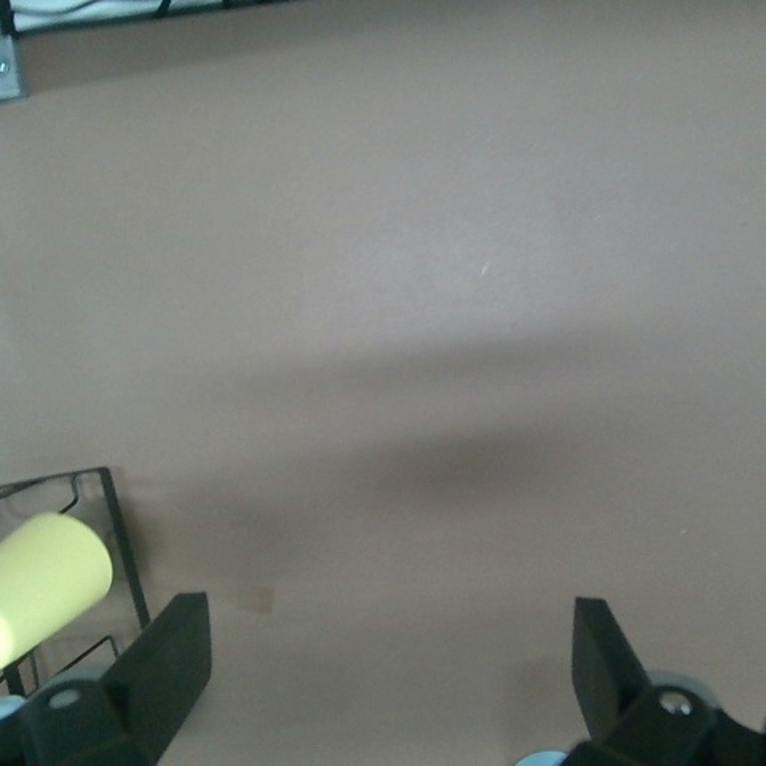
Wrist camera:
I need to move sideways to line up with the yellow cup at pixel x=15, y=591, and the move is 24.4cm to the left.
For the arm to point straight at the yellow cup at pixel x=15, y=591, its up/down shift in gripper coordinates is 8.9cm down.
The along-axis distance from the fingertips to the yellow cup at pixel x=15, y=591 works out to 20.0cm.
